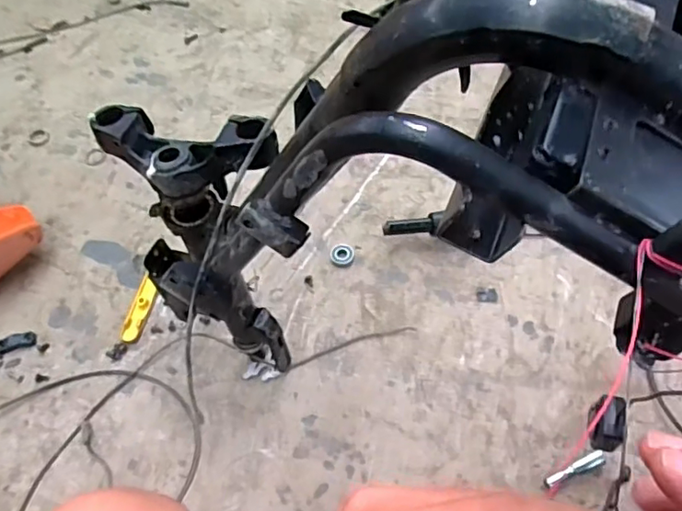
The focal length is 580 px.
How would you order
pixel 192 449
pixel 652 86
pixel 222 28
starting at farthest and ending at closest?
pixel 222 28, pixel 192 449, pixel 652 86

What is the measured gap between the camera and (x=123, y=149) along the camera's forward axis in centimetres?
52.1

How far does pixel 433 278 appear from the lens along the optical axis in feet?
2.775

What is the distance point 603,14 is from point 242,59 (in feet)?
2.972

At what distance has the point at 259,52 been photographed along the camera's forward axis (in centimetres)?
109.3

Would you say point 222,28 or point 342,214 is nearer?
point 342,214

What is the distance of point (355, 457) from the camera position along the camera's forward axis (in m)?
0.721

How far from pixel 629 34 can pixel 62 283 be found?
79.1 cm

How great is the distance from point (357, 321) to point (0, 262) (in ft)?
1.612

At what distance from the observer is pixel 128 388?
2.483ft

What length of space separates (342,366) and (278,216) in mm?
490

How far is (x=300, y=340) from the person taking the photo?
79.2 cm

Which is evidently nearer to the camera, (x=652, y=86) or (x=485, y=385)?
(x=652, y=86)

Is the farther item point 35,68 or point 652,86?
point 35,68

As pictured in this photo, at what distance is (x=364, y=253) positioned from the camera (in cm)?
87.0

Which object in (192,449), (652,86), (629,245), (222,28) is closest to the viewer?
(629,245)

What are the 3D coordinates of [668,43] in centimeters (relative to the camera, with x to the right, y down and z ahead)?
(15.1, -9.7, 26.8)

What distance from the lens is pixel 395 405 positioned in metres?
0.745

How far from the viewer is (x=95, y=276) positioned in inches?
33.17

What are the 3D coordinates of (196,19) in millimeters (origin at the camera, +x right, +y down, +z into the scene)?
(-279, -456, 1129)

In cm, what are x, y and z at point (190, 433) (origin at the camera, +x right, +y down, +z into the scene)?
(-18.9, 22.3, 73.2)

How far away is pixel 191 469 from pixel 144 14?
2.846 ft

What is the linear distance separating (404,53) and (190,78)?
2.726 ft
